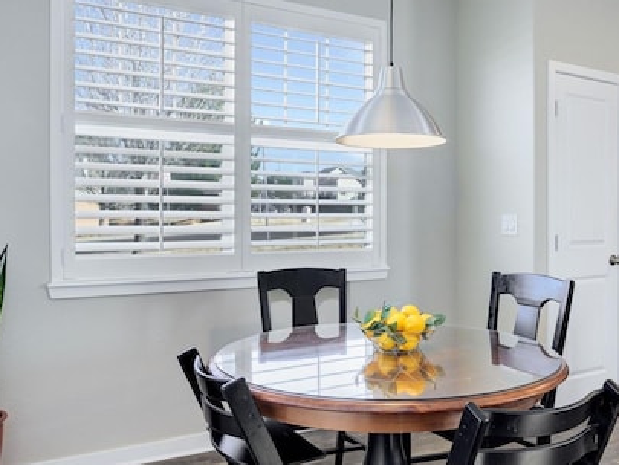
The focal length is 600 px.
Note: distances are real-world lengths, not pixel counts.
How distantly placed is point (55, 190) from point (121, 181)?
0.96ft

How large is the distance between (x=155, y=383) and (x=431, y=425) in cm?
197

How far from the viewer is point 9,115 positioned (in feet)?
9.32

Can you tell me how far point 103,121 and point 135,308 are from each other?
36.5 inches

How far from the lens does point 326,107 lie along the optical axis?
356 centimetres

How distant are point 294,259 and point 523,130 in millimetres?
1556

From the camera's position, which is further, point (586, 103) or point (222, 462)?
point (586, 103)

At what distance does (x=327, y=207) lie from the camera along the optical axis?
3.57 meters

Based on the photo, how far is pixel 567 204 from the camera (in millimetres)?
3576

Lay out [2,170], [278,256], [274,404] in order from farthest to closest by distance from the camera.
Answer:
[278,256] > [2,170] > [274,404]

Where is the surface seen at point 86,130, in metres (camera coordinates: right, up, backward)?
(-1.06, 0.49, -2.98)

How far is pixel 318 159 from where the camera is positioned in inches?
140

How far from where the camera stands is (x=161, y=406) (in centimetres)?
316

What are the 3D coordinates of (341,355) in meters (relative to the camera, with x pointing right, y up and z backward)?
(0.11, -0.42, -2.07)

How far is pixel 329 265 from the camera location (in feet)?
11.7

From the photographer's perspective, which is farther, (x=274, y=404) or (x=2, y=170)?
(x=2, y=170)

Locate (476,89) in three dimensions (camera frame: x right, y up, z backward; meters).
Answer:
(1.09, 0.93, -3.85)

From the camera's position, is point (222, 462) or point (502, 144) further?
point (502, 144)

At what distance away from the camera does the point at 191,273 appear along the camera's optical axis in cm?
321

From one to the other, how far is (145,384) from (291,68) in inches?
74.1

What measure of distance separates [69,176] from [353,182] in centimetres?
157

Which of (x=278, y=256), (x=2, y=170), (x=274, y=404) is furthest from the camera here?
(x=278, y=256)

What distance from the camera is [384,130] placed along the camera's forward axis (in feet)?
7.15
